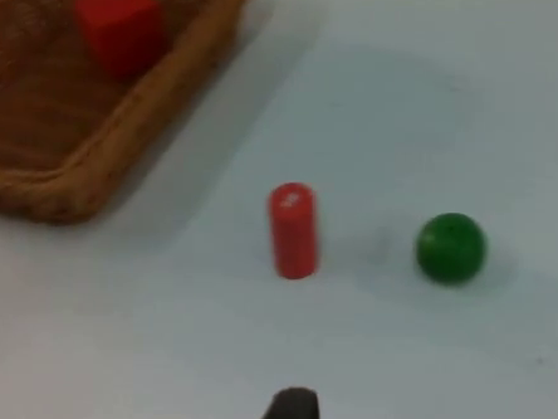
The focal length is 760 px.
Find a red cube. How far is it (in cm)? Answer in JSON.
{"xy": [121, 20], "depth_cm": 55.6}
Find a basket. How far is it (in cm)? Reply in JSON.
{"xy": [48, 131], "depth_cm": 56.2}
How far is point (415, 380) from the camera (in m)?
0.432
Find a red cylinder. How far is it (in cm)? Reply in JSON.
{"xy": [292, 203], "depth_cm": 44.3}
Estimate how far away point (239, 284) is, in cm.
48.1
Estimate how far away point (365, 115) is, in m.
0.580
